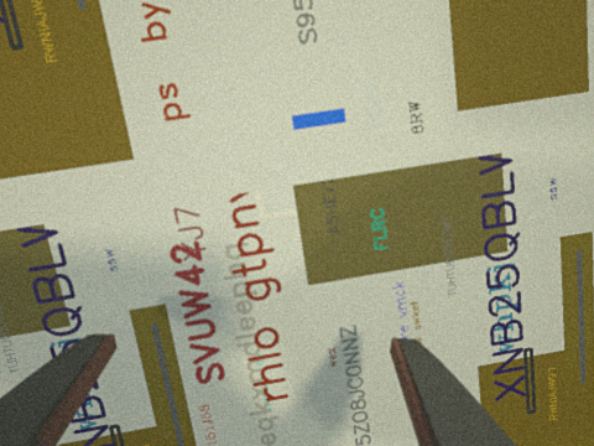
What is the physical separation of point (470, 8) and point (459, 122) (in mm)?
31

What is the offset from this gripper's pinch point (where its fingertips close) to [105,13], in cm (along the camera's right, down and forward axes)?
(-3.9, -8.5, 0.3)

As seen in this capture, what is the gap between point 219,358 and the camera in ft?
0.38

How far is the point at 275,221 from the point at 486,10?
0.08m

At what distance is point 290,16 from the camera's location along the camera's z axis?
101mm

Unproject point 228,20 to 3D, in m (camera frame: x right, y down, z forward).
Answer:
(-0.018, -0.054, 0.100)

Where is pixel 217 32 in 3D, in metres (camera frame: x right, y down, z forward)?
(-0.021, -0.051, 0.101)

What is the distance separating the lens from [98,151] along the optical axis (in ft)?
0.34

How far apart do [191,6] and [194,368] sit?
102mm

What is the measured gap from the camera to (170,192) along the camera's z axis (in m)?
0.11

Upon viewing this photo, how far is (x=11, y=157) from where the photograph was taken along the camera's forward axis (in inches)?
4.01

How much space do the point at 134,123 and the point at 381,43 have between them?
7.1 centimetres

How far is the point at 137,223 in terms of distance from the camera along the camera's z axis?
107 millimetres

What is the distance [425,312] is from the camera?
11.7 cm

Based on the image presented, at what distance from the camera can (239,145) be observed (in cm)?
10.6

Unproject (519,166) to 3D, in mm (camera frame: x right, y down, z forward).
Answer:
(66, -17, 112)

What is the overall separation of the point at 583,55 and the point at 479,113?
0.03 meters

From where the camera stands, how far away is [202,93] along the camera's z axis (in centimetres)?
10.3
